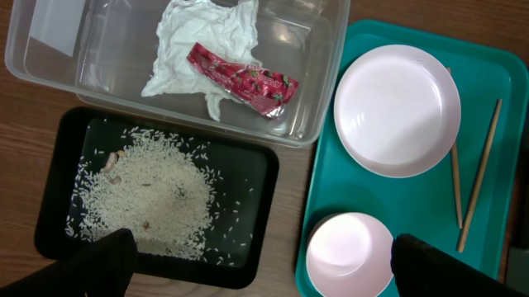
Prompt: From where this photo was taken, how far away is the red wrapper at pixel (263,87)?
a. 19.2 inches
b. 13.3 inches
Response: b. 13.3 inches

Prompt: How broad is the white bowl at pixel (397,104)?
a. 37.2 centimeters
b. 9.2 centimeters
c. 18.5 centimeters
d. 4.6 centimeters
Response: c. 18.5 centimeters

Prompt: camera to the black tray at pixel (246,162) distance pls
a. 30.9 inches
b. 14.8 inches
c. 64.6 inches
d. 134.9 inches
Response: b. 14.8 inches

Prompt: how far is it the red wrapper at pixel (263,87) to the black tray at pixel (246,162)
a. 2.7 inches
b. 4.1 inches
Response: b. 4.1 inches

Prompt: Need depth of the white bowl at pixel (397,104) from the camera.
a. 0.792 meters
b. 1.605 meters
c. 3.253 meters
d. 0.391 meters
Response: d. 0.391 meters

